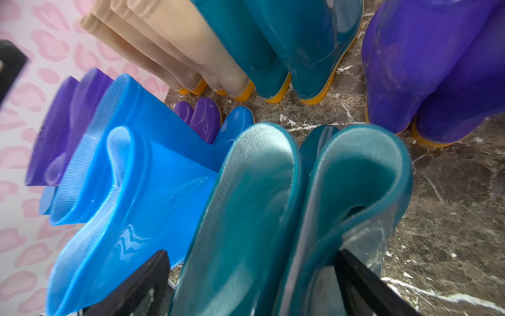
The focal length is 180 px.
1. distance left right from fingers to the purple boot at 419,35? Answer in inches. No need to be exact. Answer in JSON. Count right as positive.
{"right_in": 4}
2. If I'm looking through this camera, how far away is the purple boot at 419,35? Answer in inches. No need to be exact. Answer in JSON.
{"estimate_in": 4}
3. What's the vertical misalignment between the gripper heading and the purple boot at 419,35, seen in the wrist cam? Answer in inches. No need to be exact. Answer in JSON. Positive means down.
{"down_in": -4}
